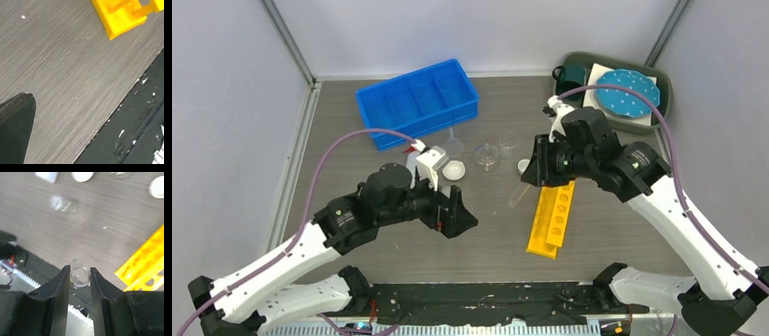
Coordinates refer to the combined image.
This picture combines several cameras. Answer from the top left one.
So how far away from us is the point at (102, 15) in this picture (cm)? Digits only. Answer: 39.8
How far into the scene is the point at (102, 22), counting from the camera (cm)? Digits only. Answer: 40.4
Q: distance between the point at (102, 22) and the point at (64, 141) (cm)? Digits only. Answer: 18.7
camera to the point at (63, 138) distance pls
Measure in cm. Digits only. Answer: 36.9
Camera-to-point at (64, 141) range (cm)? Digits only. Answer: 36.9
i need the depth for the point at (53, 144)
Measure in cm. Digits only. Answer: 36.4
